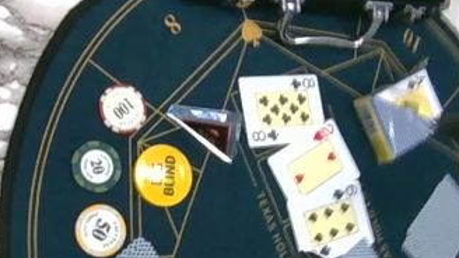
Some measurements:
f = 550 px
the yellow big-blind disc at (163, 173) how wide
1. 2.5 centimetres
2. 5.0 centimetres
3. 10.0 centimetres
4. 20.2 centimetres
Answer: 2.
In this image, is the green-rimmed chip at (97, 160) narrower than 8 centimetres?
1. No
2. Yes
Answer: 2.
